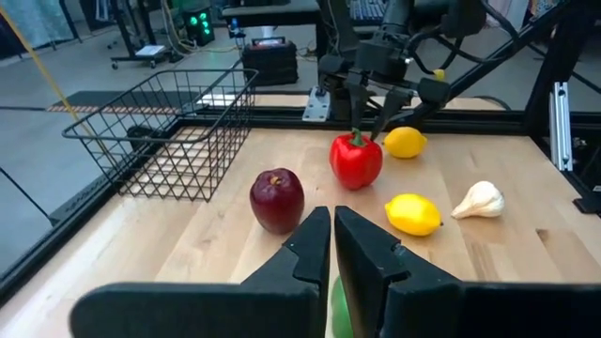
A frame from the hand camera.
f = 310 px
How far is the spot at pixel (x=42, y=176) from me, looking through this camera? Report lengths in inches.
Answer:
82.8
How far away does the spot at pixel (x=269, y=203) sit from the point where this was shot? Report lengths in inches.
Answer:
14.6
The spot at pixel (x=215, y=264) — depth? Report lengths in inches.
Answer:
14.9
Let me know the depth of the spot at pixel (x=483, y=240). Report lengths in inches.
Answer:
15.1
What's the distance from my viewpoint to the spot at pixel (x=485, y=289)? Report lengths in inches.
Answer:
1.3
Does the spot at pixel (x=32, y=32) fall at a range of less than 81 inches from the camera?
Answer:
No
For this image, determine the depth of the spot at pixel (x=547, y=79). Report lengths in inches.
Answer:
20.5
